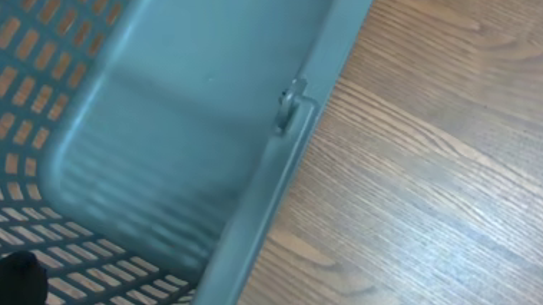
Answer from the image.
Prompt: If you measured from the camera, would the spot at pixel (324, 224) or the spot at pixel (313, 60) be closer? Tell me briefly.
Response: Closer: the spot at pixel (313, 60)

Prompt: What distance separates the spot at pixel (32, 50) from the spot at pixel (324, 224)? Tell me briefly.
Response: approx 30.6 centimetres

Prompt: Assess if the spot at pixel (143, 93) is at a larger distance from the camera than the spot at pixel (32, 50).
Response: Yes.

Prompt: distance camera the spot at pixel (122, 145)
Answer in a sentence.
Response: It's about 47.7 centimetres away.

